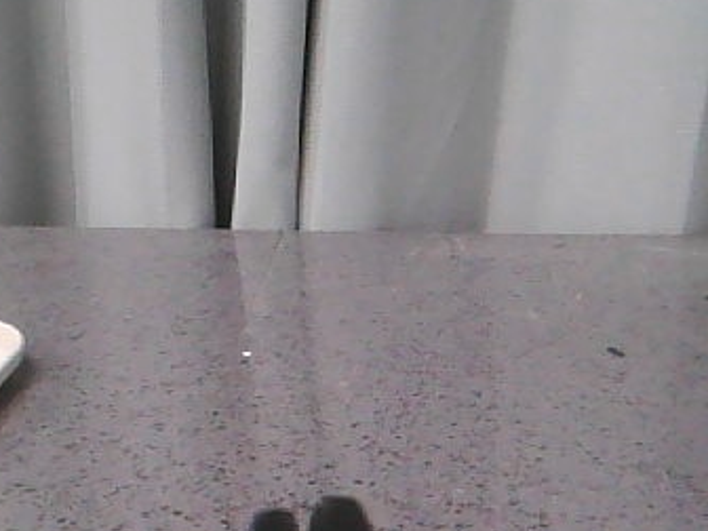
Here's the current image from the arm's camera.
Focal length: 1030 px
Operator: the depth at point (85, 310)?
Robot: 50.3 cm
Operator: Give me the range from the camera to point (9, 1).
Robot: 63.8 cm
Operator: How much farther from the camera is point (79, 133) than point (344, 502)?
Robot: 54.2 cm
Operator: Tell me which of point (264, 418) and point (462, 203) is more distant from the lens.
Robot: point (462, 203)
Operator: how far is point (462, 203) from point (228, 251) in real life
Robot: 16.8 cm
